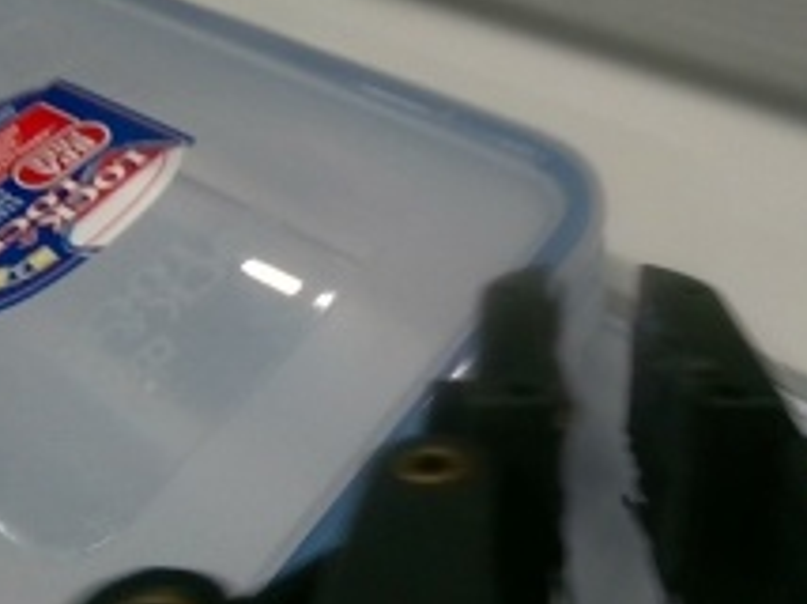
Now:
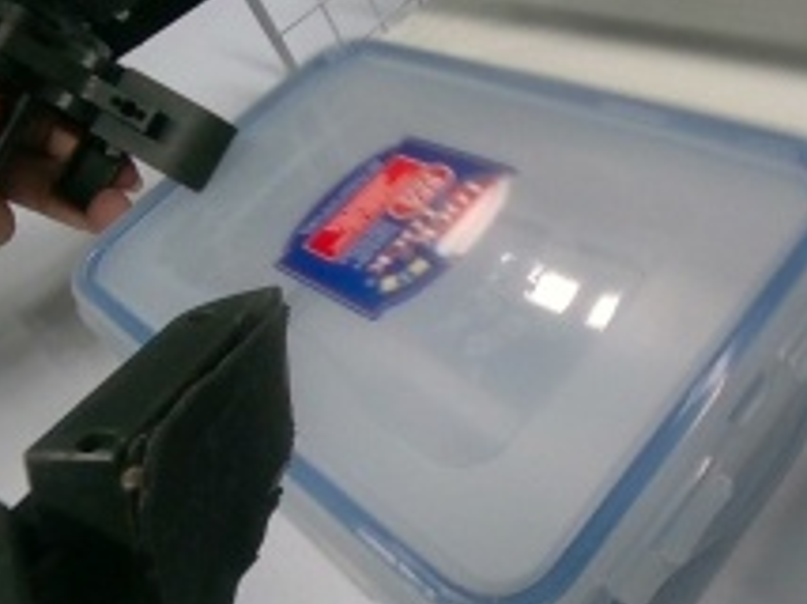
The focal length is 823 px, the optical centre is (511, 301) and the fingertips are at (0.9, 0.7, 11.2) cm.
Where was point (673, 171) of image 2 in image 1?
[396, 153]
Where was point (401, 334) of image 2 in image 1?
[11, 345]
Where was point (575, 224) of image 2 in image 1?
[278, 205]
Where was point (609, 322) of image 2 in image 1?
[316, 321]
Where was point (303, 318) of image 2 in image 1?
out of view
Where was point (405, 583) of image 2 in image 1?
out of view
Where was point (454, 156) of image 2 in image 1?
[116, 114]
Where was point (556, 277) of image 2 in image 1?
[252, 265]
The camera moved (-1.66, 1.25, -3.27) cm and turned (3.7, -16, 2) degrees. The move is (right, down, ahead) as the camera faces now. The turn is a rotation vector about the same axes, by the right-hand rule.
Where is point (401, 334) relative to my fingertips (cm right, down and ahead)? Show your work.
In image 1: (11, 345)
Lens distortion: small
Without the rotation = (11, 345) rotated by (-3.7, 16, -2) degrees = (287, 403)
Shift in x = 287 - 401 = -114 px
Pixels from centre = 287 - 511 = -224 px
Depth = (focal length * move right - pixels from centre * move ahead) / shift = (823 * (-1.66) - (-224) * (-3.27)) / (-114) = (-1366.18 - 732.48) / (-114) = -2098.66 / (-114) = 18.4 cm
Right of the camera = (x - centre x) * depth / focal length = (401 - 511) * 18.4 / 823 = -2.5 cm
Down from the camera = (y - centre y) * depth / focal length = (334 - 301) * 18.4 / 823 = 0.7 cm
From the fingertips = (right, down, depth) - fingertips = (-2.5, 0.7, 18.4) - (0.9, 0.7, 11.2) = (-3.4, 0.0, 7.2) cm
Between the fingers? no
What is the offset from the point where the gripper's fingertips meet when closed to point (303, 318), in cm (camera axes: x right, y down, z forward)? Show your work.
In image 1: out of view, so can't triangulate
Estimated depth ≈ 18.8 cm
Right of the camera = (x - centre x) * depth / focal length = (303 - 511) * 18.8 / 823 = -4.8 cm
Down from the camera = (y - centre y) * depth / focal length = (318 - 301) * 18.8 / 823 = 0.4 cm
From the fingertips = (right, down, depth) - fingertips = (-4.8, 0.4, 18.8) - (0.9, 0.7, 11.2) = (-5.7, -0.3, 7.6) cm
Between the fingers? no
